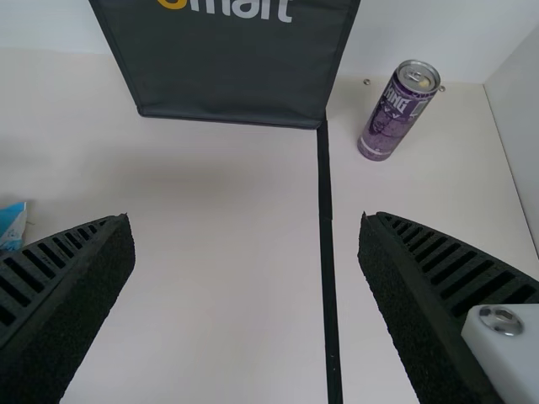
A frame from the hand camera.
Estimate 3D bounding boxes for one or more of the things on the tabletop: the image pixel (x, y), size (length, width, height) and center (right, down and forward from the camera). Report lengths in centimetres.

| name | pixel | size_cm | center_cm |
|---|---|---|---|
| purple soda can | [413, 85] | [6.8, 5.6, 14.2] | [17.6, -11.9, 47.0] |

